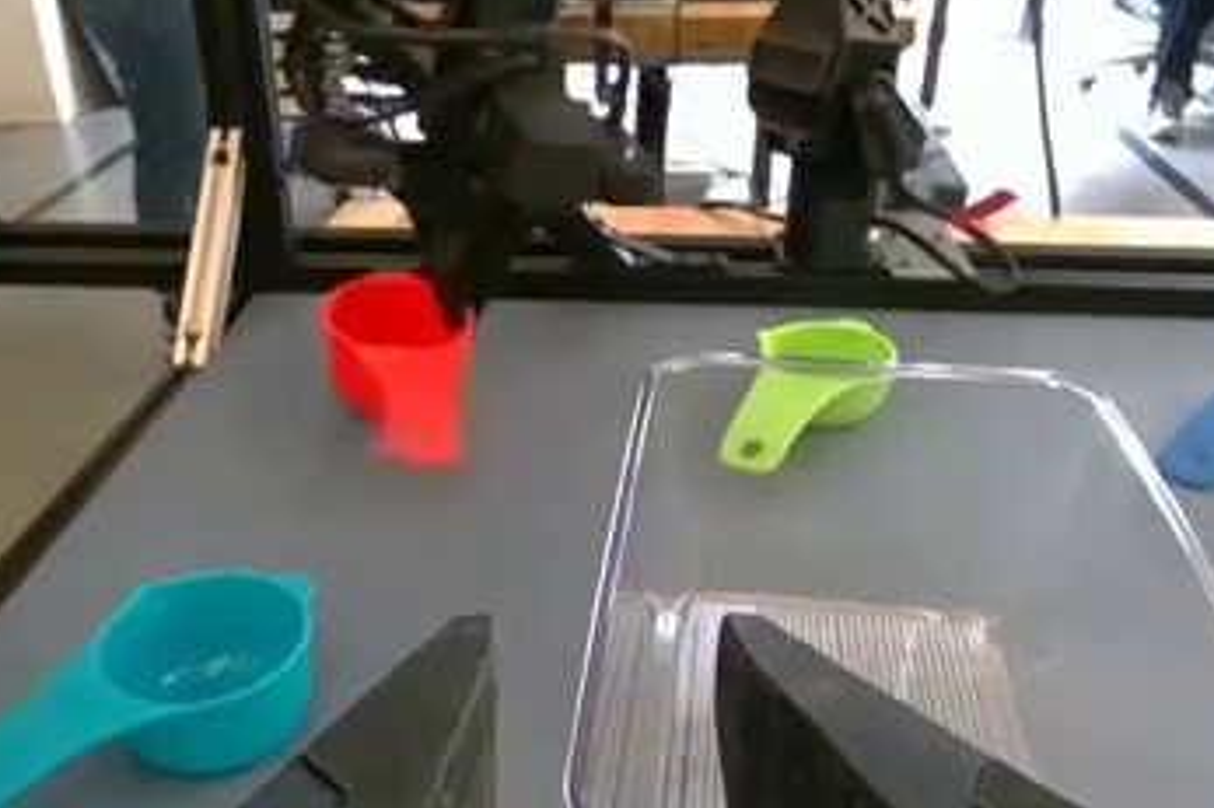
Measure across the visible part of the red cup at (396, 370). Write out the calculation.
Real span ≈ 7.3 cm
Opposite edges: (330, 370), (467, 370)
Span in the image = 467 − 330 = 137 px
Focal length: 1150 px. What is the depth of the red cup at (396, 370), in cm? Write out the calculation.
Distance = focal length × real span / span in the image = 1150 × 7.3 / 137 = 61.3 cm
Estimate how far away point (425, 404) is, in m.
0.588
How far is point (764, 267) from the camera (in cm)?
73.3
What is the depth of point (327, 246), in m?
0.786
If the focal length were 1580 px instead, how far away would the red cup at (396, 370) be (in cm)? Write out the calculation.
Distance = focal length × real span / span in the image = 1580 × 7.3 / 137 = 84.2 cm
